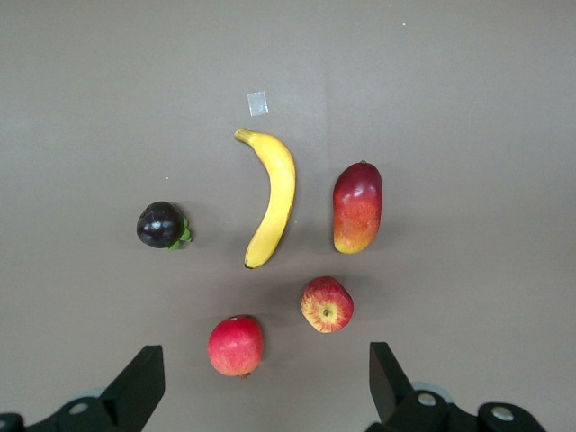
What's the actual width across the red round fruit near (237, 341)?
7.5 centimeters
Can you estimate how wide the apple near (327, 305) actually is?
6.3 centimeters
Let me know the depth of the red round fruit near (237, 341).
46.4 centimeters
